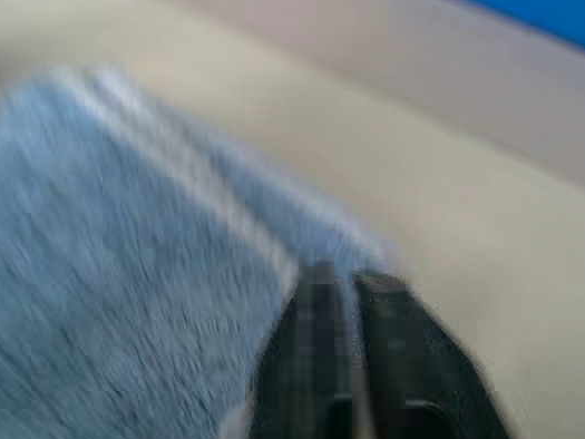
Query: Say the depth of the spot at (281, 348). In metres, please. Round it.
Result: 0.07 metres
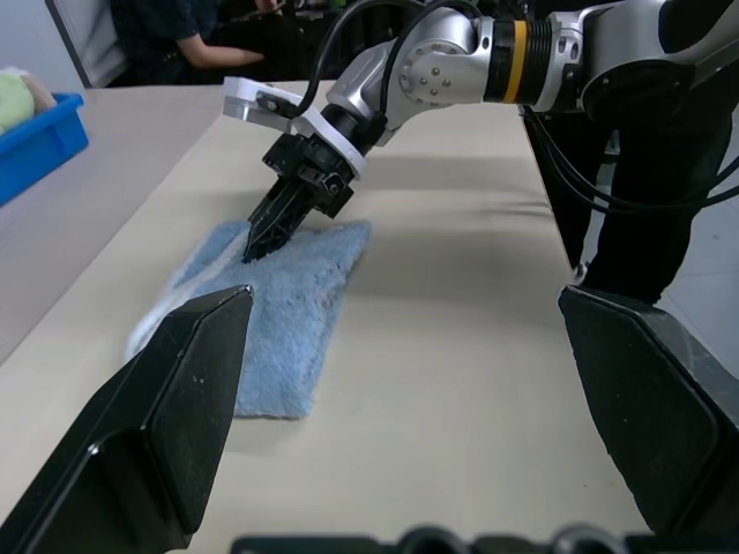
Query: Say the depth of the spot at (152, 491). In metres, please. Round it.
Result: 0.06 metres
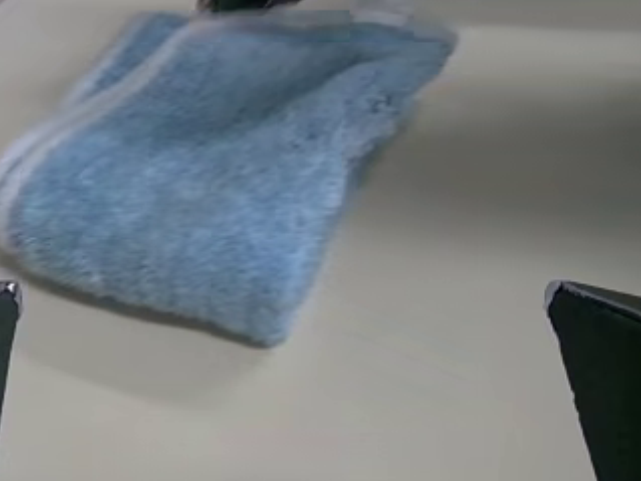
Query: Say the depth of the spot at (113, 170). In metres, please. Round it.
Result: 0.26 metres
